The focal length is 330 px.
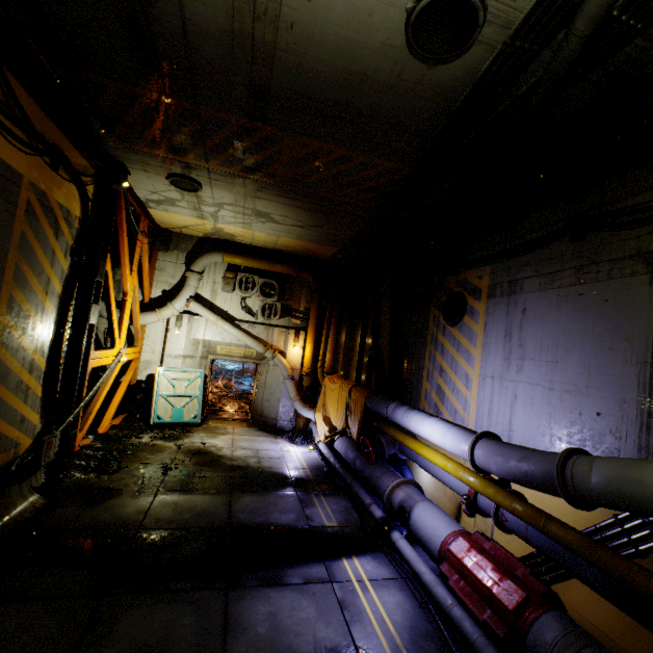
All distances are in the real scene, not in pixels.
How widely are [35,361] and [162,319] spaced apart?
6.42 m

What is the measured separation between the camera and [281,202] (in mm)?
8908

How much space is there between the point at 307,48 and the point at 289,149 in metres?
2.27

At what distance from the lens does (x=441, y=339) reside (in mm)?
8223

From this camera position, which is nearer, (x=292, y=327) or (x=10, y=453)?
(x=10, y=453)

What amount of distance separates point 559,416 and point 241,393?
1641 cm

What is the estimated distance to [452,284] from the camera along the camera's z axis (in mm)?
8098

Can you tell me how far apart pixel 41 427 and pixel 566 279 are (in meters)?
9.62

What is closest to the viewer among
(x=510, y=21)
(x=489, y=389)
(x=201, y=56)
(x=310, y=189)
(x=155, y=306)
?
(x=510, y=21)

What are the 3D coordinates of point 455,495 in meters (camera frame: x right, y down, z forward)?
(2.71, 3.54, 6.93)

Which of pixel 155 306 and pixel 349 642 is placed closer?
pixel 349 642

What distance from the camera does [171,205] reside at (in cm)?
1017

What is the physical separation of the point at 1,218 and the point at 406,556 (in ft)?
25.7

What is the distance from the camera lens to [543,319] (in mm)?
5540

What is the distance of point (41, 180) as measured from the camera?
208 inches

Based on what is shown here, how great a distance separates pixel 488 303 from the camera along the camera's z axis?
684 centimetres

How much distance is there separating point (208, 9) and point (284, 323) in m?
10.6

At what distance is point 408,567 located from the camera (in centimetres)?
554

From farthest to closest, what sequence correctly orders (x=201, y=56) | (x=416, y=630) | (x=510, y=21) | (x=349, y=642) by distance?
(x=201, y=56) → (x=416, y=630) → (x=349, y=642) → (x=510, y=21)

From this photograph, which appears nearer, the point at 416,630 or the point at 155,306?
the point at 416,630

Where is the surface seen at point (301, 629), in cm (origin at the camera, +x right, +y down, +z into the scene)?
(-31, 371, 405)

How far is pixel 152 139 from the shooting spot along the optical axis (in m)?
6.74

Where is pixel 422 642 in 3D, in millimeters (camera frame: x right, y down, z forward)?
(1191, 3906, 4088)
